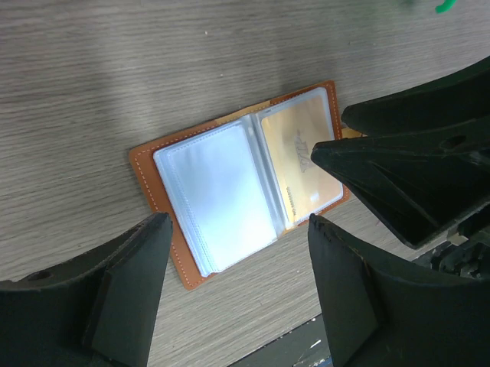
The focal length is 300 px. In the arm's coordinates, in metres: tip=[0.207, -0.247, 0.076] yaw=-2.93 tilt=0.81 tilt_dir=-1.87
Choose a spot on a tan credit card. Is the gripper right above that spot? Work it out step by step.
Tan credit card: pixel (293, 129)
Where the gripper would land: (201, 199)
Gap right in the image: about 0.069 m
Gap up in the image: about 0.045 m
Image right, in the arm's axes = (cos(yaw), sin(yaw)) = (cos(-2.93), sin(-2.93)) = (-0.978, -0.210)
Image up, in the arm's axes = (-sin(yaw), cos(yaw)) = (0.210, -0.978)
Move = gap right * image right + gap up * image up = 0.069 * (-0.978, -0.210) + 0.045 * (0.210, -0.978) = (-0.058, -0.059) m
Goal = tip + move = (0.207, -0.247) + (-0.058, -0.059) = (0.149, -0.306) m
Distance to move = sqrt((-0.058)^2 + (-0.059)^2) = 0.083 m
Lined up (within 0.02 m)? 0.083 >= 0.02, so no
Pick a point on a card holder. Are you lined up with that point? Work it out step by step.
Card holder: pixel (235, 179)
Where the gripper would land: (201, 199)
Gap right in the image: about 0.023 m
Gap up in the image: about 0.011 m
Image right, in the arm's axes = (cos(yaw), sin(yaw)) = (cos(-2.93), sin(-2.93)) = (-0.978, -0.210)
Image up, in the arm's axes = (-sin(yaw), cos(yaw)) = (0.210, -0.978)
Move = gap right * image right + gap up * image up = 0.023 * (-0.978, -0.210) + 0.011 * (0.210, -0.978) = (-0.020, -0.016) m
Goal = tip + move = (0.207, -0.247) + (-0.020, -0.016) = (0.187, -0.263) m
Distance to move = sqrt((-0.020)^2 + (-0.016)^2) = 0.026 m
Lined up (within 0.02 m)? 0.026 >= 0.02, so no
